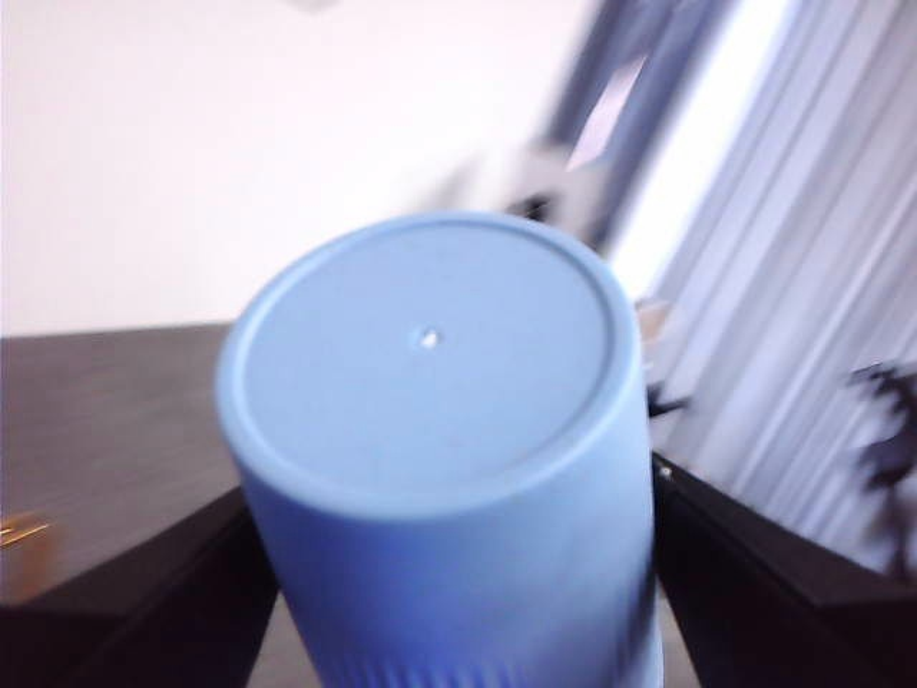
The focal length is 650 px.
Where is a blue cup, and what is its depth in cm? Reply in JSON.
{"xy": [437, 429], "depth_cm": 7.7}
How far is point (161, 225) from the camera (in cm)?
76.3
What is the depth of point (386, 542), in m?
0.07
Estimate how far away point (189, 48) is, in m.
0.68
